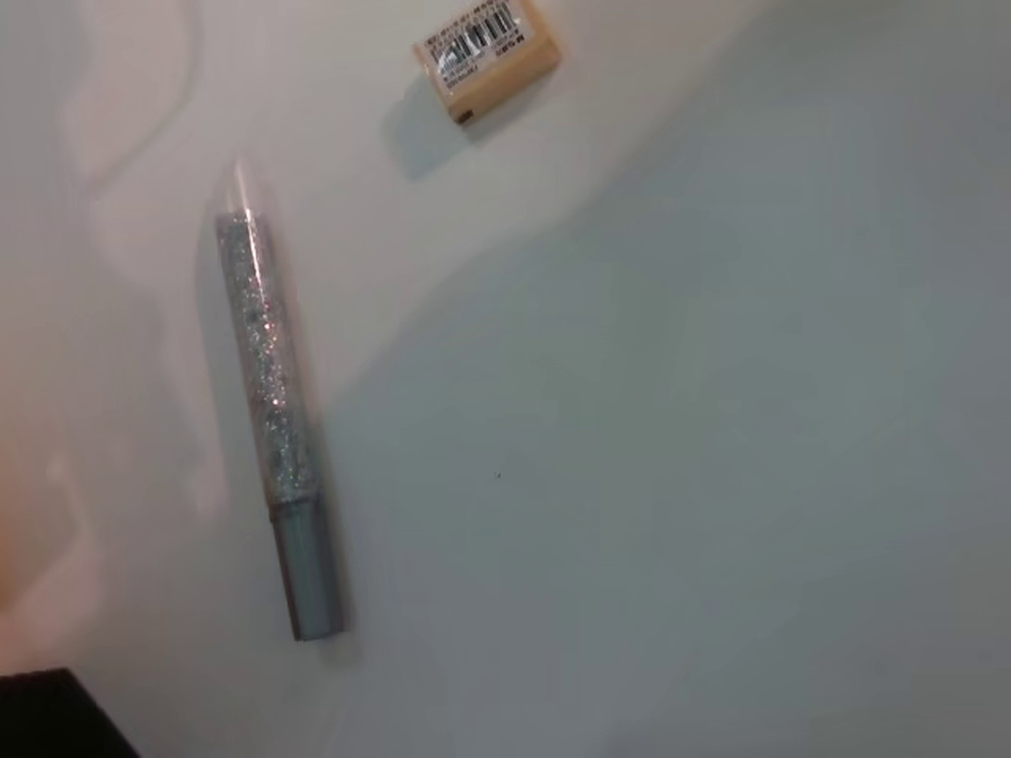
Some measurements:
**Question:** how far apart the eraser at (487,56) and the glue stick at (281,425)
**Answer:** Roughly 10.5 cm.

